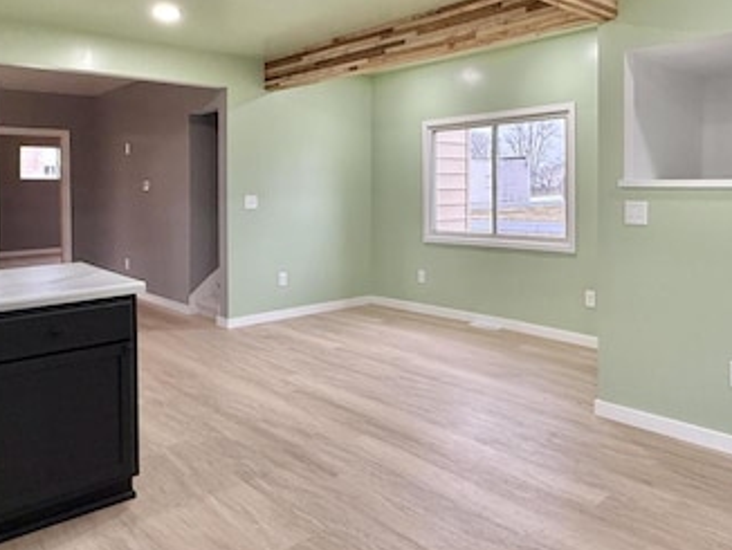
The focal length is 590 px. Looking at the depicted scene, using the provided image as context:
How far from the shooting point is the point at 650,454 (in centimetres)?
288

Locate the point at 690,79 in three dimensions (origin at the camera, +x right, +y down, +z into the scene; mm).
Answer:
(2019, -1216, 3298)

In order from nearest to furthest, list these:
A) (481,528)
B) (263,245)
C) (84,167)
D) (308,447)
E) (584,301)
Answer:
(481,528), (308,447), (584,301), (263,245), (84,167)

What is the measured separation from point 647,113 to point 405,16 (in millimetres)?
1932

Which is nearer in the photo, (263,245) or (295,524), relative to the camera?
(295,524)

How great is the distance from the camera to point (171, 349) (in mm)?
5264

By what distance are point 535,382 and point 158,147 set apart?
5.25 metres

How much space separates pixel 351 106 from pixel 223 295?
243 centimetres

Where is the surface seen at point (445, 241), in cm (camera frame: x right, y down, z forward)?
(86, -38, 598)

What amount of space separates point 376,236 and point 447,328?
170cm

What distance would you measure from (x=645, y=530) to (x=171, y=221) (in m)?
5.93

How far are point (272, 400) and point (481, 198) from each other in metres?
2.95

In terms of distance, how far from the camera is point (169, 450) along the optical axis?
10.7 feet

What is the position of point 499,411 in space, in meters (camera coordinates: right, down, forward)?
(0.82, 0.79, 3.53)

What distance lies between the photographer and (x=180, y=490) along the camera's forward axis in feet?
9.31

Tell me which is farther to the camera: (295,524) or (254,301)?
(254,301)

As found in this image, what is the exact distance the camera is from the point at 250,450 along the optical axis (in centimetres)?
320

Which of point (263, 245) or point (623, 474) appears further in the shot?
point (263, 245)

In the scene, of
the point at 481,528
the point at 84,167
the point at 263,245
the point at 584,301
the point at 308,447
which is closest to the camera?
the point at 481,528

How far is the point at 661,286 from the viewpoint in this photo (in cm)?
299

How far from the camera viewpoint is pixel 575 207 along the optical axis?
189 inches

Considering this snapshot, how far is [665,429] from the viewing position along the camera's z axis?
3.08m

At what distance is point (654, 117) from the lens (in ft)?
10.2
